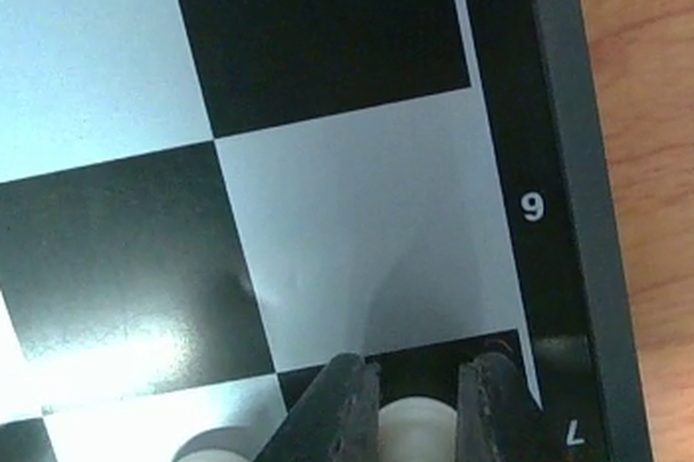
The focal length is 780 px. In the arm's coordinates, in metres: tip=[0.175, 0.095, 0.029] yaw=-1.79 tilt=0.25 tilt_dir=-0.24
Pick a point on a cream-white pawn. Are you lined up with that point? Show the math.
Cream-white pawn: at (419, 425)
Spot straight below the gripper: (426, 400)
Offset right in the picture: about -0.001 m
Offset up in the picture: about -0.002 m
Picture right, in the arm's axes = (cos(yaw), sin(yaw)) = (cos(-1.79), sin(-1.79)) = (-0.217, -0.976)
Picture up, in the arm's axes = (-sin(yaw), cos(yaw)) = (0.976, -0.217)
Move = offset right * picture right + offset up * picture up = -0.001 * (-0.217, -0.976) + (-0.002) * (0.976, -0.217) = (-0.002, 0.001) m
Target = tip + move = (0.175, 0.095) + (-0.002, 0.001) = (0.173, 0.096) m
Length of the move = sqrt((-0.002)^2 + 0.001^2) = 0.002 m
Lined up (within 0.02 m)? 0.002 < 0.02, so yes
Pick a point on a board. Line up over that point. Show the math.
Board: at (189, 82)
Spot straight below the gripper: (426, 400)
Offset right in the picture: about -0.028 m
Offset up in the picture: about 0.039 m
Picture right, in the arm's axes = (cos(yaw), sin(yaw)) = (cos(-1.79), sin(-1.79)) = (-0.217, -0.976)
Picture up, in the arm's axes = (-sin(yaw), cos(yaw)) = (0.976, -0.217)
Move = offset right * picture right + offset up * picture up = -0.028 * (-0.217, -0.976) + 0.039 * (0.976, -0.217) = (0.044, 0.019) m
Target = tip + move = (0.175, 0.095) + (0.044, 0.019) = (0.219, 0.114) m
Length of the move = sqrt(0.044^2 + 0.019^2) = 0.048 m
Lined up before moving (within 0.02 m)? 0.048 >= 0.02, so no
